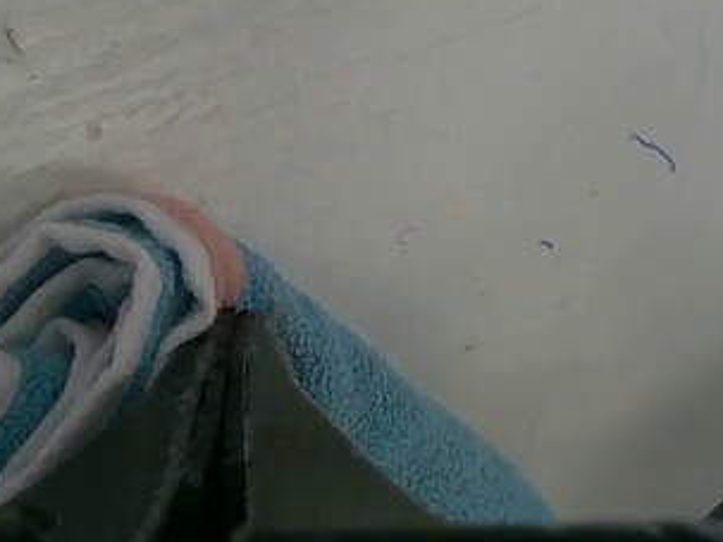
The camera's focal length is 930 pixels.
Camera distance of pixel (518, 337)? Close to 0.226 m.
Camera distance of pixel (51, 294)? Close to 0.135 m.
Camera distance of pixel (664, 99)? Close to 0.240 m.
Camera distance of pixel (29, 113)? Close to 0.133 m.
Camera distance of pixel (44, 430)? Close to 0.130 m.
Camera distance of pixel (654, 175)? Close to 0.247 m.
